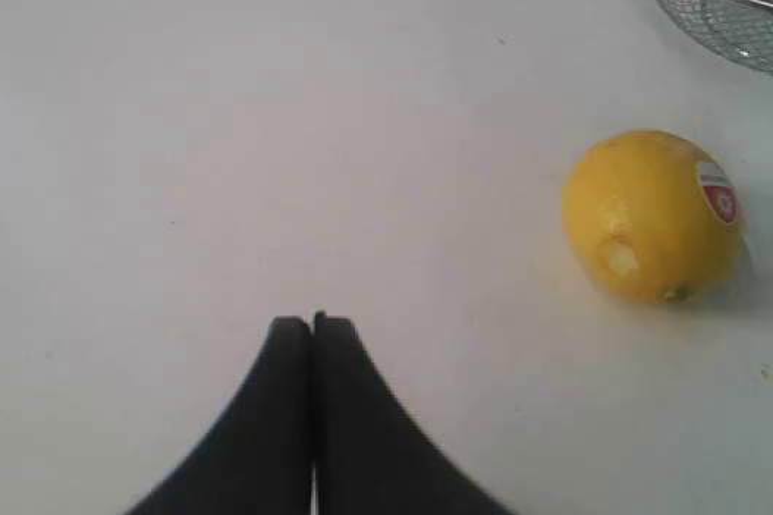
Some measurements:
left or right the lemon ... Right.
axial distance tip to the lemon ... 0.118 metres.
